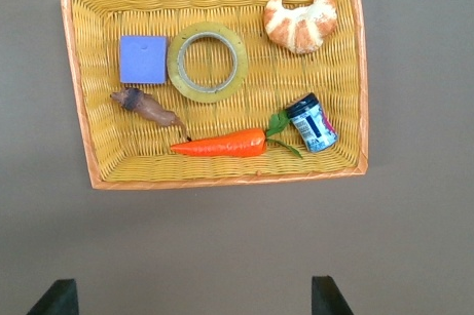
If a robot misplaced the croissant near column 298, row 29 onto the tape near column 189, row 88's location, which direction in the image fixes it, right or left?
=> Right.
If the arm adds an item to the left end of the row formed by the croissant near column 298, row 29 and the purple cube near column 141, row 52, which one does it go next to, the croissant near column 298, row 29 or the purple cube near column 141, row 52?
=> The purple cube.
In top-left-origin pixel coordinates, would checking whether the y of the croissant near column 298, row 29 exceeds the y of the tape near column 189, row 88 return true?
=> No.
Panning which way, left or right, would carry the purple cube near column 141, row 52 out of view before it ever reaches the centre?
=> Right.
